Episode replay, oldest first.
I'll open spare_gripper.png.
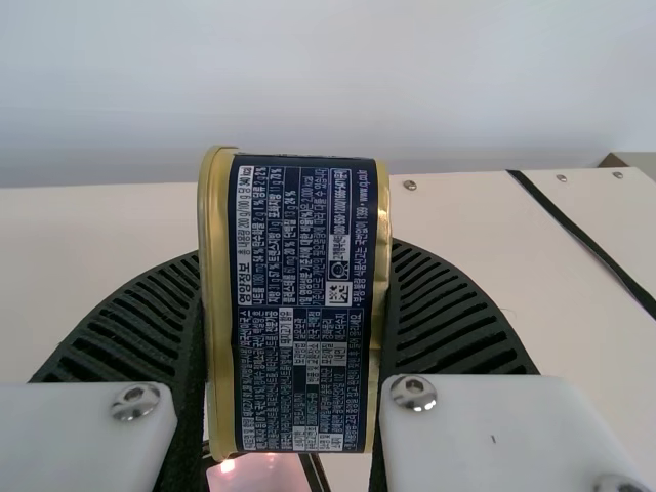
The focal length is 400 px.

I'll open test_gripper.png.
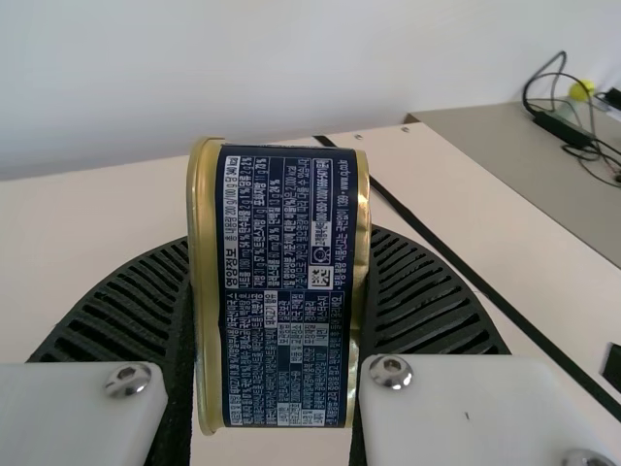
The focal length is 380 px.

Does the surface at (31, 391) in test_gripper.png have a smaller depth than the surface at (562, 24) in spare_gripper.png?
Yep

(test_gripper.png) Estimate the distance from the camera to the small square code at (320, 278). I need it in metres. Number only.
0.103

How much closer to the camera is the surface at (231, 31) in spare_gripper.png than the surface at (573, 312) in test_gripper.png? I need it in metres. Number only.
0.190

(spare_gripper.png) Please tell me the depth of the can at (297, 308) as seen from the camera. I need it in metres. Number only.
0.102

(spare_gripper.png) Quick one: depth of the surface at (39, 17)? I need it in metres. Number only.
0.250

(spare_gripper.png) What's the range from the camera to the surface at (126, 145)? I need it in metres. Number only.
0.330

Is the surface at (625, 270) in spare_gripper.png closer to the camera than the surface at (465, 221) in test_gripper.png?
Yep

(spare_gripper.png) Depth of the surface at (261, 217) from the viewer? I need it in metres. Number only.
0.098

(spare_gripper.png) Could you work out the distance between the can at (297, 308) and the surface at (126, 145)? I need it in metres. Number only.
0.295

